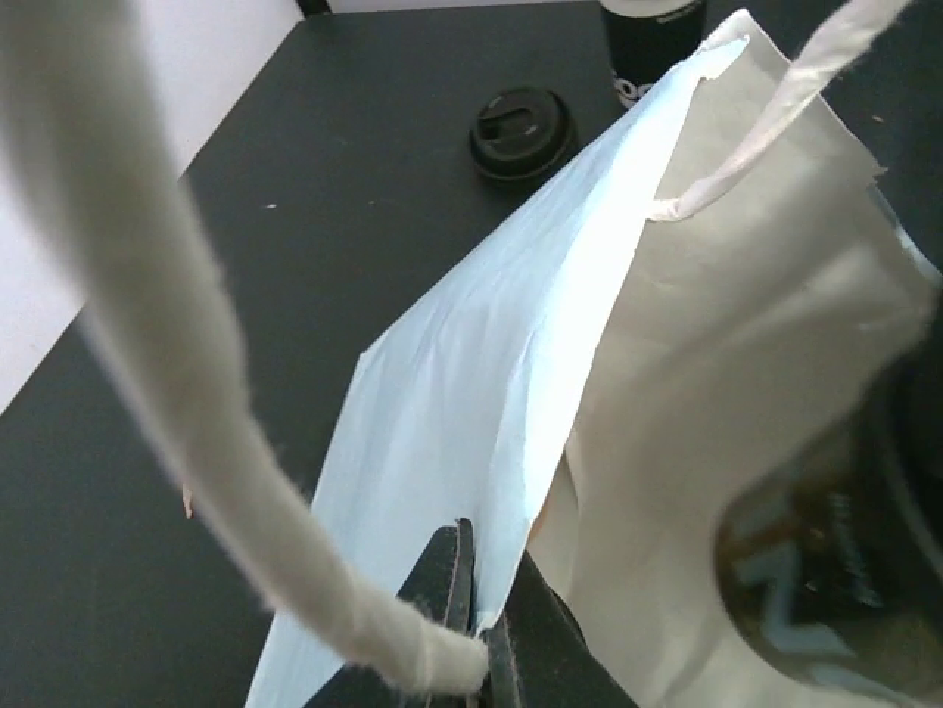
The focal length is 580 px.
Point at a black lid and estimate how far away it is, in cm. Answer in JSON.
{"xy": [522, 136], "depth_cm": 45.4}
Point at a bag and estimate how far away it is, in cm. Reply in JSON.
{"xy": [679, 369], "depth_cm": 30.0}
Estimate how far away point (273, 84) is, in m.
0.680
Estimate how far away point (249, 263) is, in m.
0.531
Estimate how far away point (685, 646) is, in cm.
27.9
